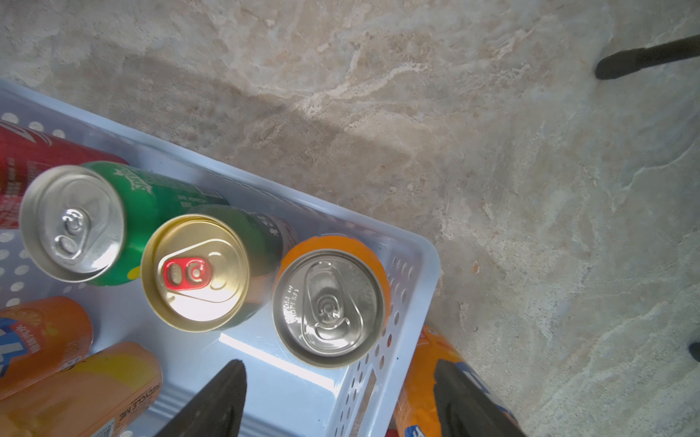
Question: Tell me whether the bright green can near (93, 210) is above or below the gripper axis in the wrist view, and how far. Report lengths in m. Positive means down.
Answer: -0.042

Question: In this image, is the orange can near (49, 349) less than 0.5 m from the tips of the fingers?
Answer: yes

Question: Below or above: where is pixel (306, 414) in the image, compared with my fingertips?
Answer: below

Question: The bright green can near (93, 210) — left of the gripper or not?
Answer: yes

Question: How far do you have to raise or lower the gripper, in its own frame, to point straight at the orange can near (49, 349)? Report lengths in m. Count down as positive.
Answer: 0.086

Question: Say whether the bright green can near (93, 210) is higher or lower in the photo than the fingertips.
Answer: higher

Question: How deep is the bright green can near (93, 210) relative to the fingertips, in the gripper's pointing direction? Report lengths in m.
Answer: 0.052

